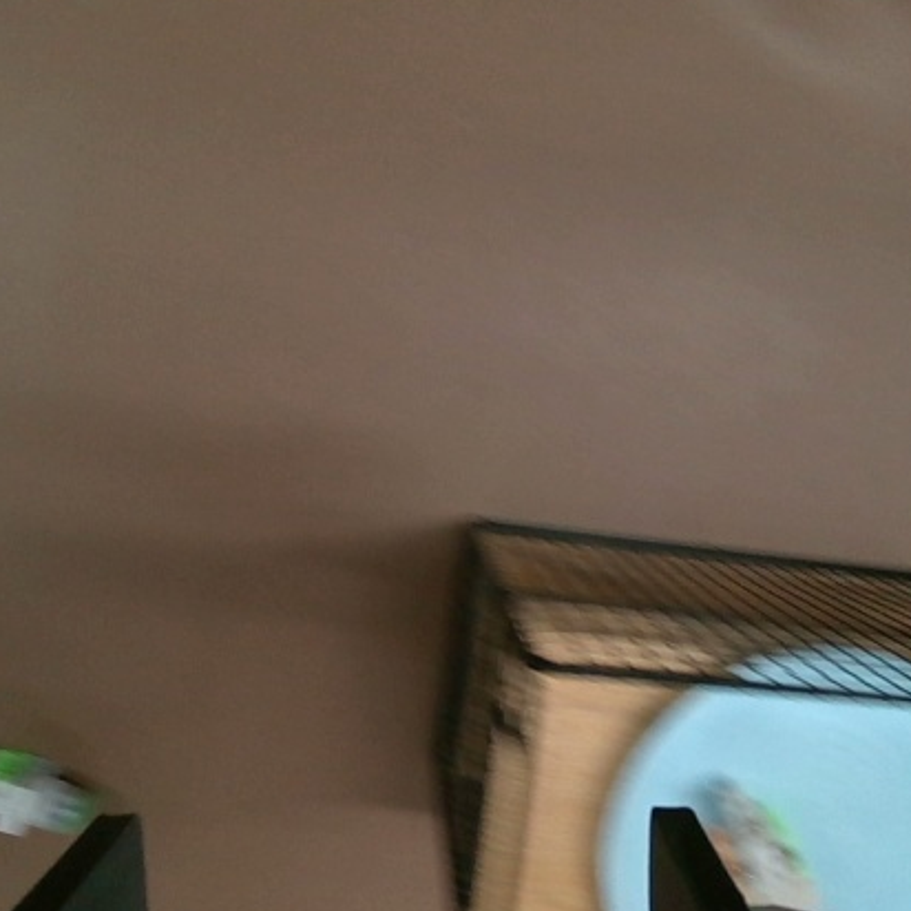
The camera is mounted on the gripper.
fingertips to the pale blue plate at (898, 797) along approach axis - 0.210 meters.
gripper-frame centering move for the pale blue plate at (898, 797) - Right: 0.208 meters; down: 0.086 meters.
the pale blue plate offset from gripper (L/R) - Right: 0.208 meters.
